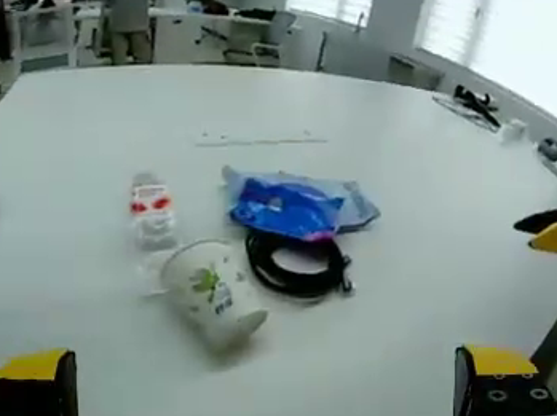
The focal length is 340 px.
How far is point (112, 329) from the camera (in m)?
0.27
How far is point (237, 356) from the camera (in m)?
0.28
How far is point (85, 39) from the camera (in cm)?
255.2
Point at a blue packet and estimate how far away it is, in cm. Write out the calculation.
Location: (294, 211)
Endpoints: (239, 196), (338, 221)
Span in the image = √((338 - 239)² + (221 - 196)²) = 102 px
Real span ≈ 12.6 cm
Distance = focal length · real span / span in the image = 340 · 12.6 / 102 = 42.0 cm
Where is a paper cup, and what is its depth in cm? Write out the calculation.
Location: (206, 279)
Endpoints: (189, 245), (239, 345)
Span in the image = √((239 - 189)² + (345 - 245)²) = 112 px
Real span ≈ 9.7 cm
Distance = focal length · real span / span in the image = 340 · 9.7 / 112 = 29.4 cm
